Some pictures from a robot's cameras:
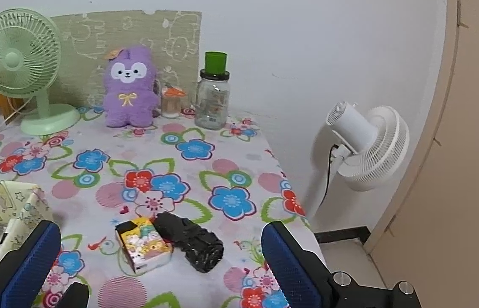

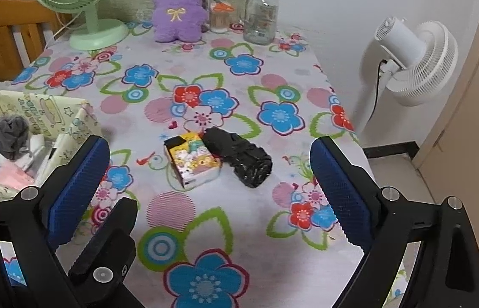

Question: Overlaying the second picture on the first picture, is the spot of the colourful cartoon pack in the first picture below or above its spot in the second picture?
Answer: below

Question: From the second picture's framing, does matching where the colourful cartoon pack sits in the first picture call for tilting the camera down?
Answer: no

